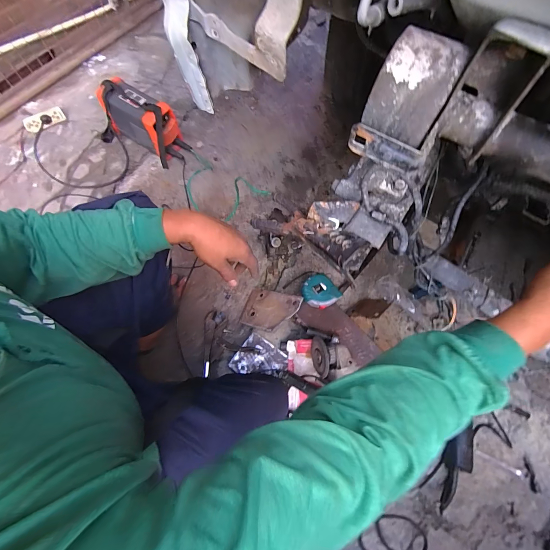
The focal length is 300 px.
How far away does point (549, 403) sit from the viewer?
0.847 m

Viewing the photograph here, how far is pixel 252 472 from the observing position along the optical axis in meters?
0.214

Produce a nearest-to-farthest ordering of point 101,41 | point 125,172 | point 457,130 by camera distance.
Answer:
1. point 457,130
2. point 125,172
3. point 101,41

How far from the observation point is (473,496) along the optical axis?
75.9 centimetres

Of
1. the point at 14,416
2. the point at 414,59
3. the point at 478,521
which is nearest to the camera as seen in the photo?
the point at 14,416

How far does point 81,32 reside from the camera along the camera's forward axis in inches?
54.10

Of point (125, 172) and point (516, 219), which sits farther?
point (125, 172)

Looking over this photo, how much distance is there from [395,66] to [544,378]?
0.982 meters

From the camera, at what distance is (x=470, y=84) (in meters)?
0.353

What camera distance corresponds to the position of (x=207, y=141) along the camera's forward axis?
117.4cm

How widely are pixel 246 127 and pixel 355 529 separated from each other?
1274 mm

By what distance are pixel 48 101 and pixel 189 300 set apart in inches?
43.88

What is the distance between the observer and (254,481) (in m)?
0.210

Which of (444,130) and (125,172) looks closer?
(444,130)

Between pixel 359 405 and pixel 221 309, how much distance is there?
2.157ft

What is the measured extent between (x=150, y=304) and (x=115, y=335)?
8.8cm

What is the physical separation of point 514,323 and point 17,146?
160.9 centimetres

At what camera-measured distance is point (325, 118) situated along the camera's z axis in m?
1.247

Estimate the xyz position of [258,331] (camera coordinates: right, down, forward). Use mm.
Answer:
(-48, 161, 851)

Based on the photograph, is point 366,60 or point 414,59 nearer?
point 414,59

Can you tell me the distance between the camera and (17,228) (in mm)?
367

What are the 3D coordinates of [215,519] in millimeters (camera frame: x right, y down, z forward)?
(-37, 152, 187)

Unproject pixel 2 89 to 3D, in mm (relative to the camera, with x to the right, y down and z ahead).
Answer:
(-1088, -743, 1205)
